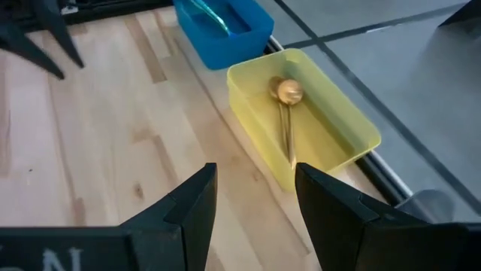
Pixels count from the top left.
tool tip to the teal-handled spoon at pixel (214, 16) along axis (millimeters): 399
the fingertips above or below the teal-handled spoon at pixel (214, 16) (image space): below
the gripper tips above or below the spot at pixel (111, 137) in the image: below
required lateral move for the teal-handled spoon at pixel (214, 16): left
